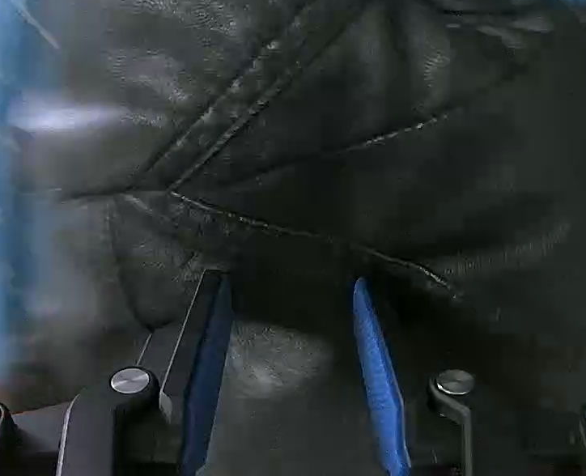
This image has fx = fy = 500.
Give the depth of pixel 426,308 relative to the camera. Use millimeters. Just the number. 121
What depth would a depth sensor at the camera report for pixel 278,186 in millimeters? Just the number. 123
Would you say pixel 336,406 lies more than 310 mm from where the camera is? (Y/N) N.
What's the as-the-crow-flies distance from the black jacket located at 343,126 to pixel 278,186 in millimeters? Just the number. 22
